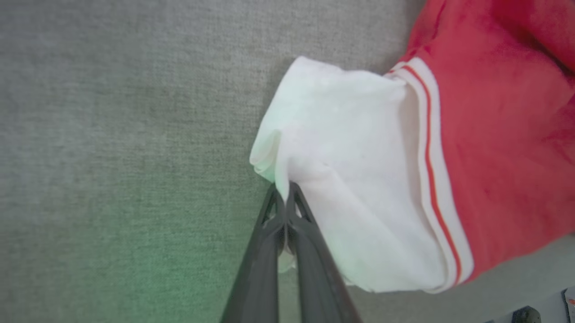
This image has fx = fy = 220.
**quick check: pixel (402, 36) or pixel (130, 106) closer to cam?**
Closer: pixel (130, 106)

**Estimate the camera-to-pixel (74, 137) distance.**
Depth: 7.9 centimeters.

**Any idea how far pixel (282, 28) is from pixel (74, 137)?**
Estimated: 9.4 centimeters.

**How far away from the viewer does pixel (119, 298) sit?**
Pixel (119, 298) sits about 8.9 centimeters away.

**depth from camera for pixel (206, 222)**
It's 9.5 centimeters away.

